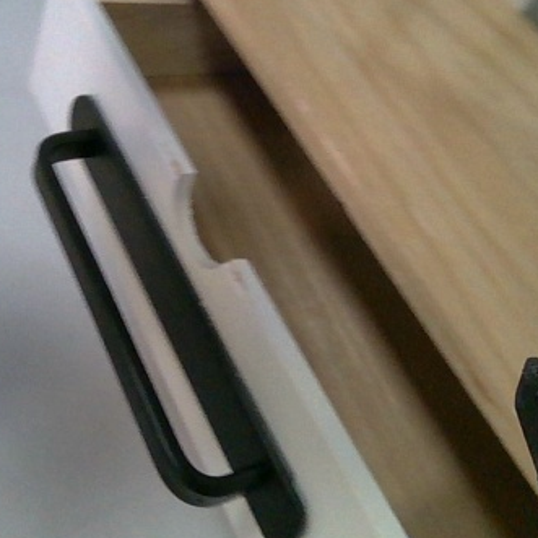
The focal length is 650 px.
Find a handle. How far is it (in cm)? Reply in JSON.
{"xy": [260, 478], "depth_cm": 21.7}
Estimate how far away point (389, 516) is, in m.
0.190
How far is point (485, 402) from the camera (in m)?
0.219
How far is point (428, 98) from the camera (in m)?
0.338
